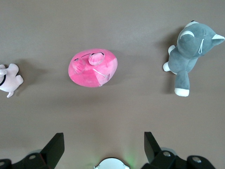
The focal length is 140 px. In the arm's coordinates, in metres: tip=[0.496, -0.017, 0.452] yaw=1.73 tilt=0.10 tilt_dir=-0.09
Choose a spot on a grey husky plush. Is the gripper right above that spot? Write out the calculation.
Grey husky plush: pixel (190, 56)
Spot straight below the gripper: (112, 76)
Error right in the picture ≈ 0.277 m
Error up in the picture ≈ 0.086 m
Picture right, in the arm's axes = (cos(yaw), sin(yaw)) = (cos(1.73), sin(1.73)) = (-0.159, 0.987)
Picture up, in the arm's axes = (-sin(yaw), cos(yaw)) = (-0.987, -0.159)
Move = error right · picture right + error up · picture up = 0.277 · (-0.159, 0.987) + 0.086 · (-0.987, -0.159) = (-0.129, 0.260) m
New position = tip + move = (0.496, -0.017) + (-0.129, 0.260) = (0.367, 0.243) m
Distance to move = √((-0.129)² + 0.260²) = 0.290 m
Lined up (within 0.02 m)? 0.290 ≥ 0.02, so no
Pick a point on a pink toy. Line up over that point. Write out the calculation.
Pink toy: pixel (93, 67)
Spot straight below the gripper: (112, 76)
Error right in the picture ≈ -0.059 m
Error up in the picture ≈ 0.055 m
Picture right, in the arm's axes = (cos(yaw), sin(yaw)) = (cos(1.73), sin(1.73)) = (-0.159, 0.987)
Picture up, in the arm's axes = (-sin(yaw), cos(yaw)) = (-0.987, -0.159)
Move = error right · picture right + error up · picture up = -0.059 · (-0.159, 0.987) + 0.055 · (-0.987, -0.159) = (-0.045, -0.067) m
New position = tip + move = (0.496, -0.017) + (-0.045, -0.067) = (0.451, -0.084) m
Distance to move = √((-0.045)² + (-0.067)²) = 0.081 m
Already lined up (within 0.02 m)? 0.081 ≥ 0.02, so no
